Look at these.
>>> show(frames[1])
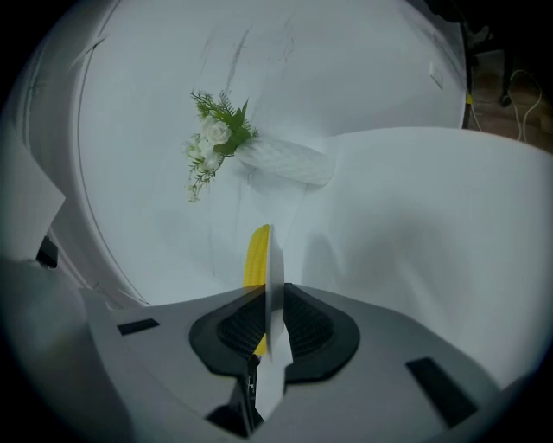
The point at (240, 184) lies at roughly 0.416m from the camera.
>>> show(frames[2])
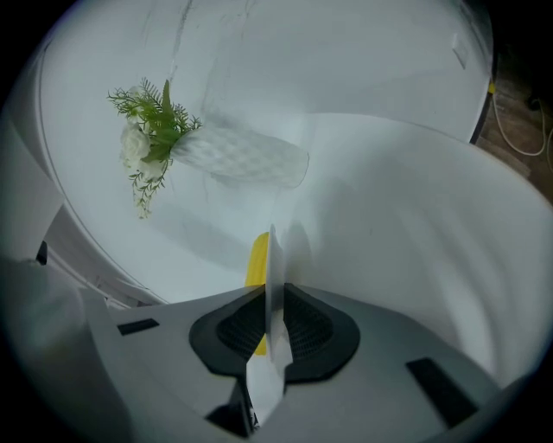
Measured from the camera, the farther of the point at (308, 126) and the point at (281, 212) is the point at (281, 212).
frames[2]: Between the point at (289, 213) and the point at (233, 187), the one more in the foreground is the point at (289, 213).
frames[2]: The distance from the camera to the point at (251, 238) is 0.506m.
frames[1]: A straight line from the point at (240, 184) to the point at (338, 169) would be 0.304m long.
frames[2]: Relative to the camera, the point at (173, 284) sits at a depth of 0.965m.
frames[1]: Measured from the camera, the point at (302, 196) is 0.434m away.
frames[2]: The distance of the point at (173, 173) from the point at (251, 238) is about 0.349m.
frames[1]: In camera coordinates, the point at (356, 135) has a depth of 0.192m.
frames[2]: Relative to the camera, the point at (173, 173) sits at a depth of 0.306m.
